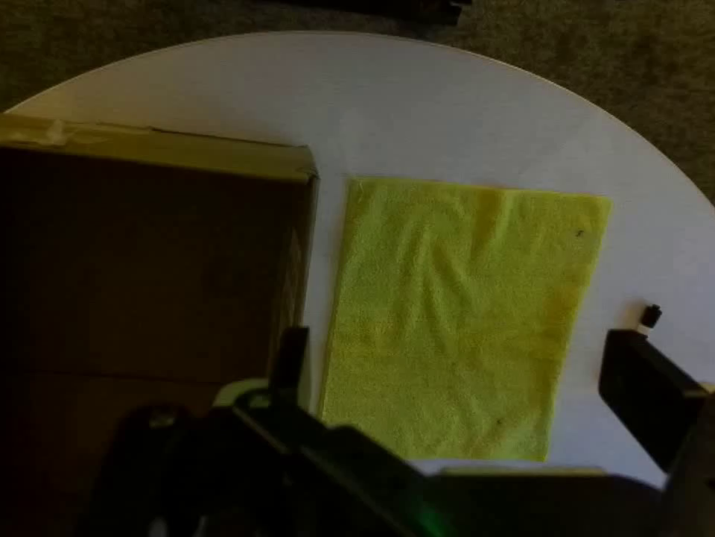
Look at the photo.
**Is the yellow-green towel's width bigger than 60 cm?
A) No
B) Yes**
A

